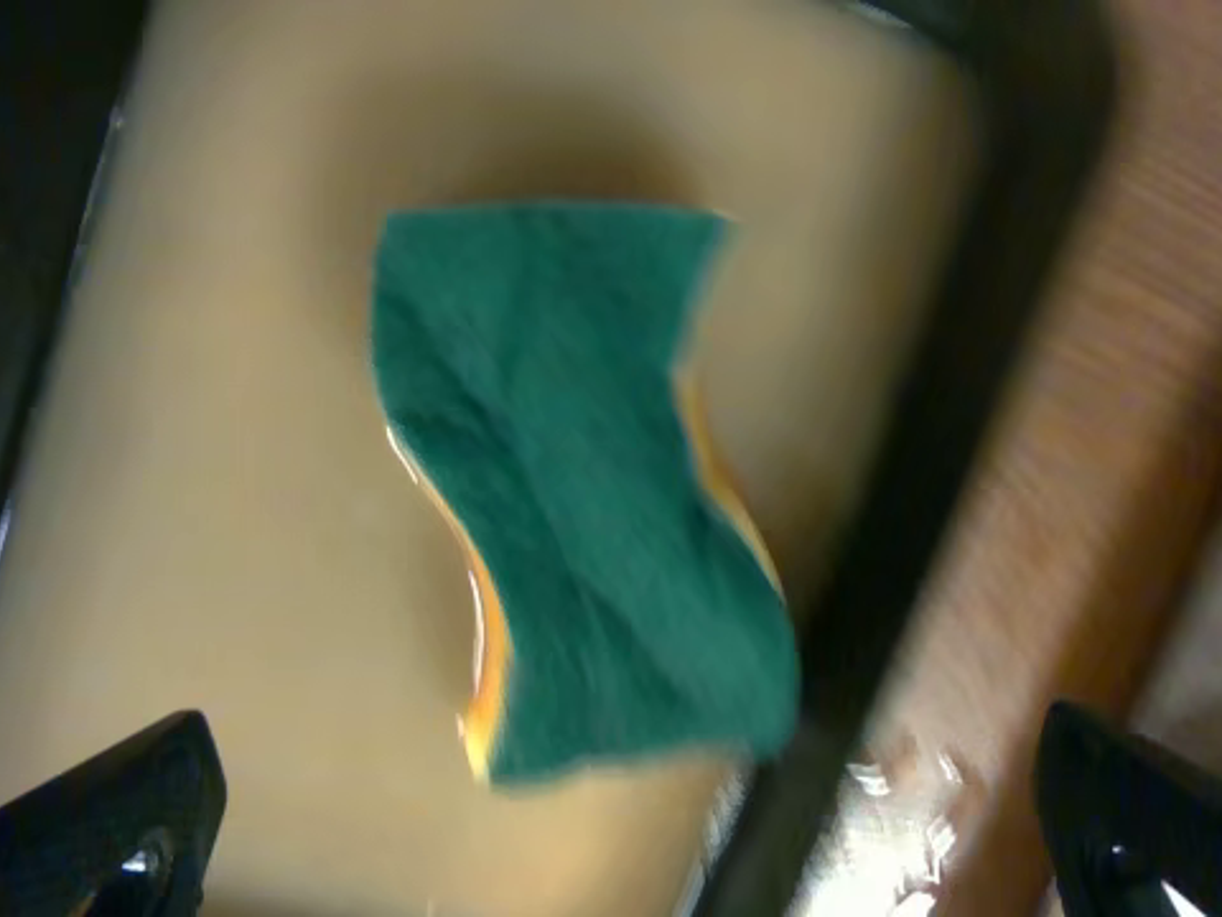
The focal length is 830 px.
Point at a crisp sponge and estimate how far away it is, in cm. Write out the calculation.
Pixel: (533, 306)
Edges: (532, 203), (628, 758)
Size in pixels = sqrt((628 - 532)^2 + (758 - 203)^2) = 563 px
Real size ≈ 11.3 cm
Depth = focal length * real size / size in pixels = 830 * 11.3 / 563 = 16.7 cm
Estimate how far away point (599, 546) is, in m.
0.17
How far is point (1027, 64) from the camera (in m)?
0.19
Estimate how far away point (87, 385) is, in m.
0.17
